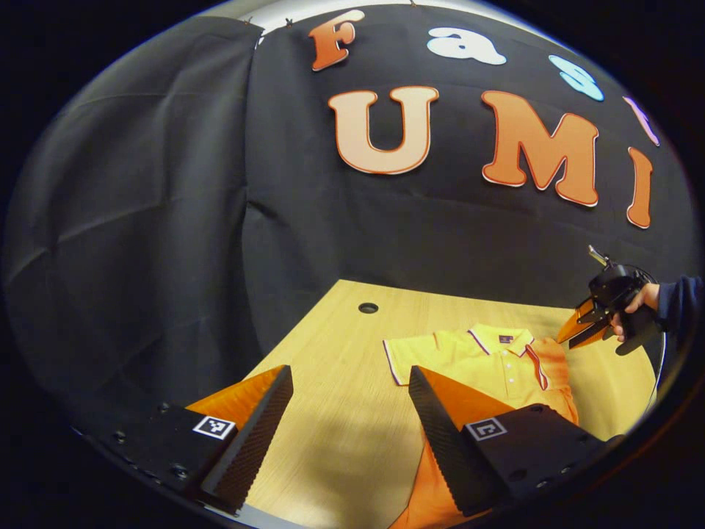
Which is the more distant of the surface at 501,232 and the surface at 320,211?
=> Probably the surface at 320,211.
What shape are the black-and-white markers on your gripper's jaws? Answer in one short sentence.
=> The markers are square.
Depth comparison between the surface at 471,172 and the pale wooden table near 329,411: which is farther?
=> The more distant is the surface at 471,172.
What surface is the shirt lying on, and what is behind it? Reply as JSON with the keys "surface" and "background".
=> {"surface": "light wooden table", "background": "black curtain with large colourful letters"}
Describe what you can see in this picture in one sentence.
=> A yellow and orange short-sleeved polo shirt lies on a table while a person's hand holds a black and orange gripper at its right side, with large letters on a black curtain behind.
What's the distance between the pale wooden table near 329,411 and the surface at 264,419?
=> approx 268 mm
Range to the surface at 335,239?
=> About 742 mm.
